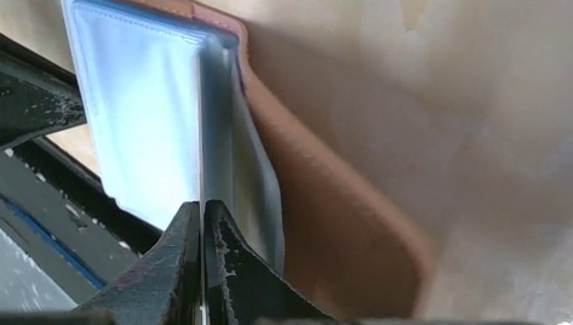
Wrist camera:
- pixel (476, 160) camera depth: 12 cm
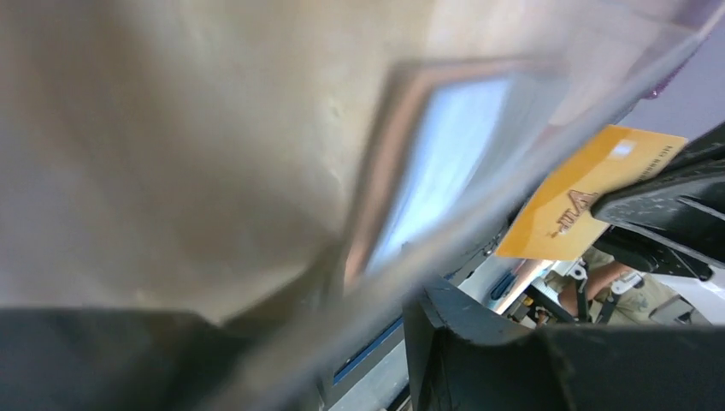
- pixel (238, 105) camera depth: 8 cm
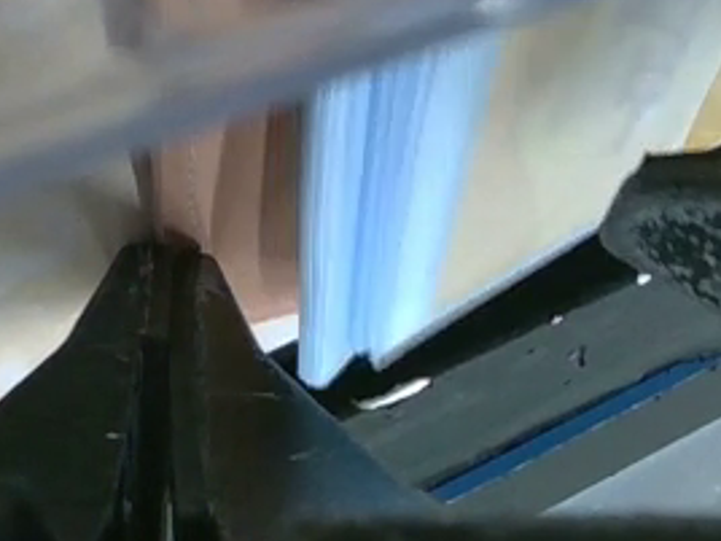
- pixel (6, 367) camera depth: 15 cm
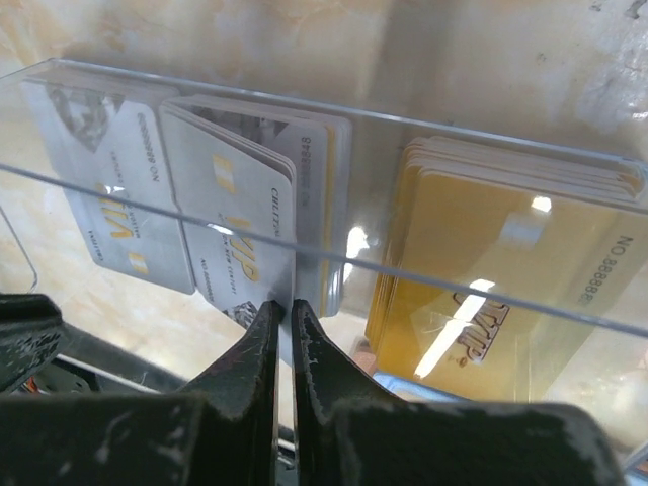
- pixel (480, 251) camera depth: 12 cm
